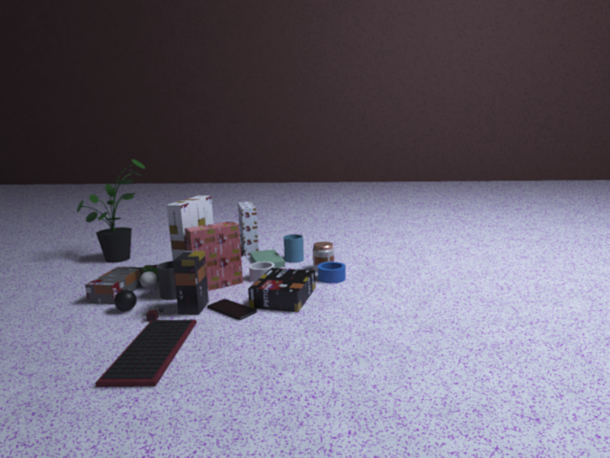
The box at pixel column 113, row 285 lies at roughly 4.4 ft from the camera.
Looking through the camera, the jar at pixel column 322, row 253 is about 5.1 ft away.
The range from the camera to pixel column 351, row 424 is 2.5 ft.
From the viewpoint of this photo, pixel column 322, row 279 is 4.8 ft away.
